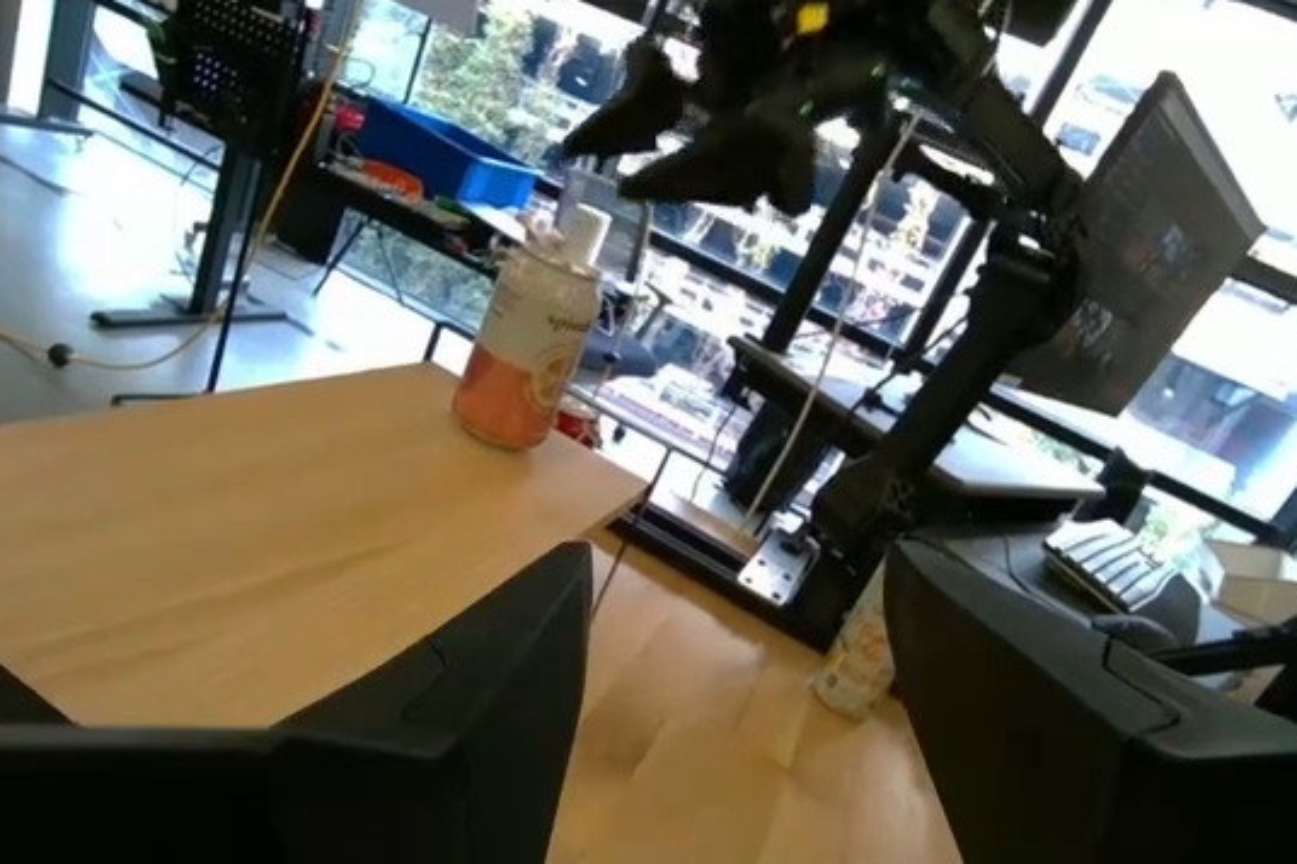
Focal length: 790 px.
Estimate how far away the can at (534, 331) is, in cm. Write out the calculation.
Real size ≈ 12.1 cm
Edge pixels: (494, 444), (560, 262)
Size in the image = √((560 − 494)² + (444 − 262)²) = 194 px
Depth = focal length × real size / size in the image = 790 × 12.1 / 194 = 49.3 cm
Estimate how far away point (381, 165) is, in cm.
244.7
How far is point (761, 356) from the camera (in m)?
1.221
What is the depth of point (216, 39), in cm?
223.3
